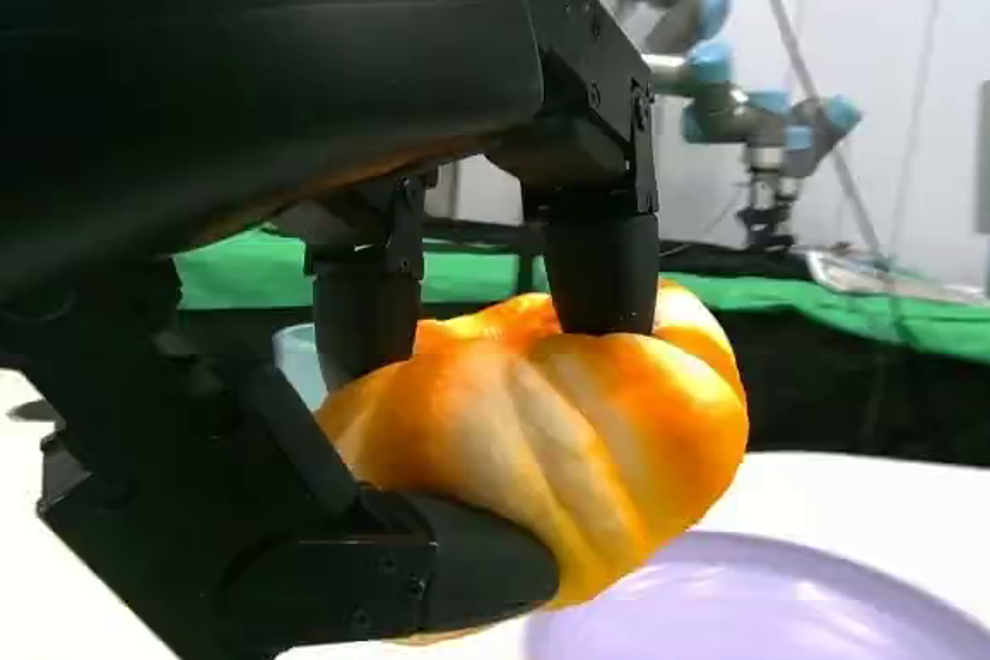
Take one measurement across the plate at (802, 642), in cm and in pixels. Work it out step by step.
Physical size ≈ 18.7 cm
Edges: (530, 620), (975, 620)
Size in pixels = 975 - 530 = 445 px
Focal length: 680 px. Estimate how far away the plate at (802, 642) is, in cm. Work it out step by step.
Distance from the camera = focal length × physical size / size in pixels = 680 × 18.7 / 445 = 28.6 cm
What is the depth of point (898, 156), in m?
1.98
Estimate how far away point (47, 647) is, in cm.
25.7
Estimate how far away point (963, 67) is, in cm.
193.3
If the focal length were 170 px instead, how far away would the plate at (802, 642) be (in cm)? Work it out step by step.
Distance from the camera = focal length × physical size / size in pixels = 170 × 18.7 / 445 = 7.1 cm
